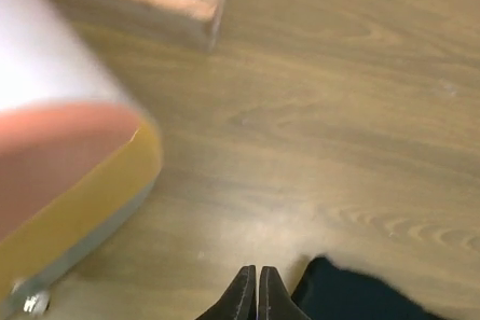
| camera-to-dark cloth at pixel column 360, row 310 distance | 0.32 m |
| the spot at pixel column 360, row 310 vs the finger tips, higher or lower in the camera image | lower |
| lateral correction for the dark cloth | right: 0.07 m |
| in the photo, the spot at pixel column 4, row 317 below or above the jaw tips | below |
